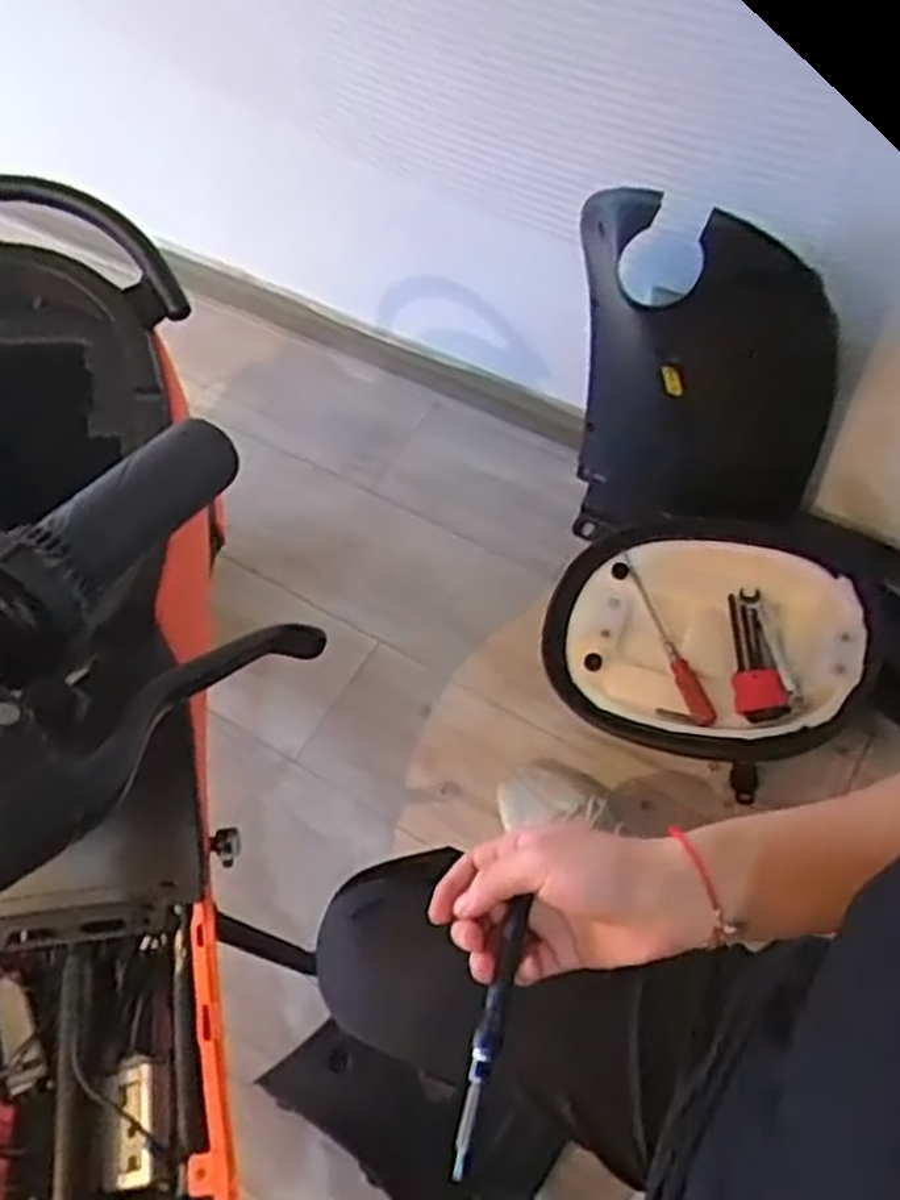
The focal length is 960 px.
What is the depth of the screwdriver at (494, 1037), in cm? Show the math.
Edges: (521, 896), (454, 1183)
Actual span across the line of sight: about 14.6 cm
Span in pixels = sqrt((521 - 454)^2 + (1183 - 896)^2) = 295 px
Distance = focal length * actual span / span in pixels = 960 * 14.6 / 295 = 47.5 cm
